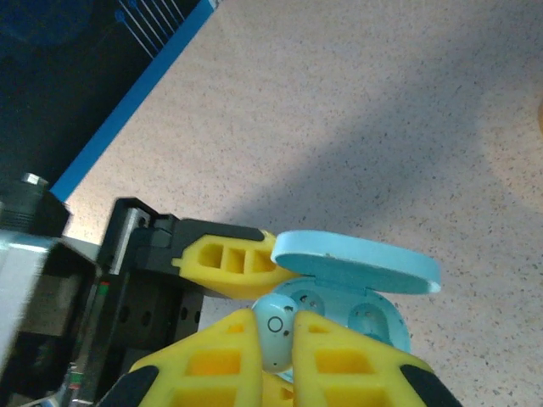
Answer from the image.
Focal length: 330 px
1. Point (127,154) is how far from the camera in millimeters?
554 millimetres
2. Of point (507,195) and point (404,387), which is a longer way from the camera?
point (507,195)
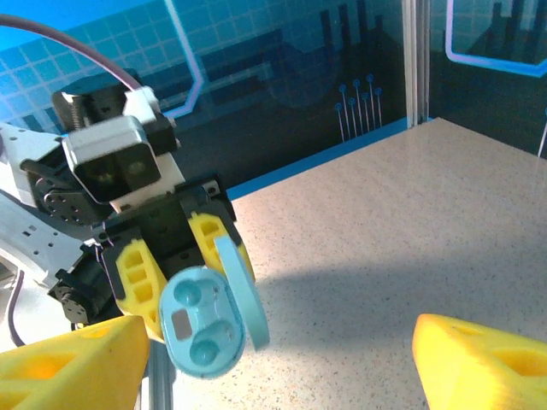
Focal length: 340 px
3. Point (326,108) is how far from the camera in millimeters?
806 millimetres
4. Of point (491,89) and point (82,314), which is a longer way from the camera?
point (491,89)
